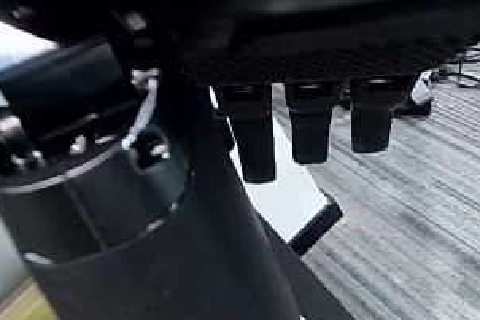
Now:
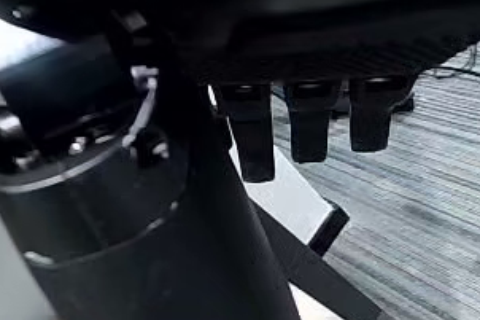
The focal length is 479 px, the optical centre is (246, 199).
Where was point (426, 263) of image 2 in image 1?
[412, 275]
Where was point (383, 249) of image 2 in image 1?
[372, 253]
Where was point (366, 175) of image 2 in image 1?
[368, 174]
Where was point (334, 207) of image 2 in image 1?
[330, 201]
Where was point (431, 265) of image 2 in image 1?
[416, 277]
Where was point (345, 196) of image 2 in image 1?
[343, 192]
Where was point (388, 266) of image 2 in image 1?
[373, 271]
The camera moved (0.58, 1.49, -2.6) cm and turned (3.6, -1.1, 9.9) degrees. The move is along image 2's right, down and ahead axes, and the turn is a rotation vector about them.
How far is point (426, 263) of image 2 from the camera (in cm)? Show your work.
In image 1: (412, 275)
Lens distortion: small
With the camera's turn undone = (412, 275) rotated by (-3.6, 1.1, -9.9) degrees = (438, 276)
Shift in y = 276 - 263 = 13 px
Pixels from centre = 276 - 199 = 77 px
Depth = (focal length * move down - pixels from centre * move ahead) / shift = (479 * 1.49 - 77 * (-2.6)) / 13 = (713.71 - (-200.2)) / 13 = 913.91 / 13 = 70.3 cm
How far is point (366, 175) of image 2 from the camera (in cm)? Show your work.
In image 1: (368, 174)
Lens distortion: small
With the camera's turn undone = (368, 174) rotated by (-3.6, 1.1, -9.9) degrees = (374, 182)
Shift in x = 374 - 366 = 8 px, too small to triangulate
Estimated depth ≈ 82.8 cm
